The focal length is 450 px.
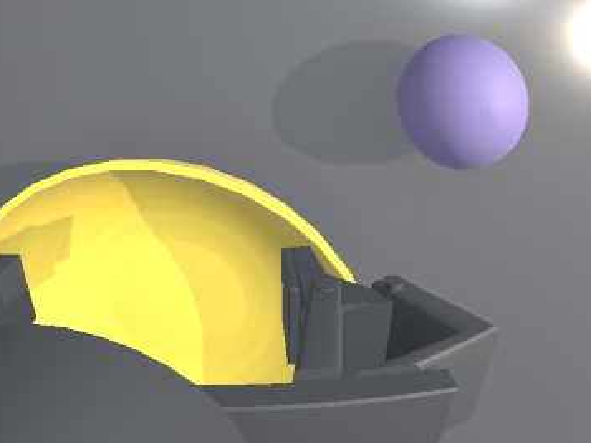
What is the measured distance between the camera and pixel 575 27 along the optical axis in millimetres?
193

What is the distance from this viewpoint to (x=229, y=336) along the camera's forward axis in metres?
0.237

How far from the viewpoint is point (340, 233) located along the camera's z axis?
0.224 m

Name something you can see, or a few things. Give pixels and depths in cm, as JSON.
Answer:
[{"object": "ball", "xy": [462, 101], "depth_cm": 15.0}, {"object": "bowl", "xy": [159, 263], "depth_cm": 21.8}]

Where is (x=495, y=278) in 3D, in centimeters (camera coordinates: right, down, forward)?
(11.6, 3.3, 24.2)

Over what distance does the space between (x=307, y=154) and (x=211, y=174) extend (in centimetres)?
7.5

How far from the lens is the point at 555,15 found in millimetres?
190

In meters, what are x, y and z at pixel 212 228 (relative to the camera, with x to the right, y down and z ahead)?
(-0.039, 0.004, 0.211)

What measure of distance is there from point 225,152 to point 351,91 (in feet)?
0.212

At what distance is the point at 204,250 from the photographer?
217mm

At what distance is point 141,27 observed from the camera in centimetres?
18.0

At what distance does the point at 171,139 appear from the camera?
0.658 ft

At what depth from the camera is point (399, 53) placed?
0.637 feet
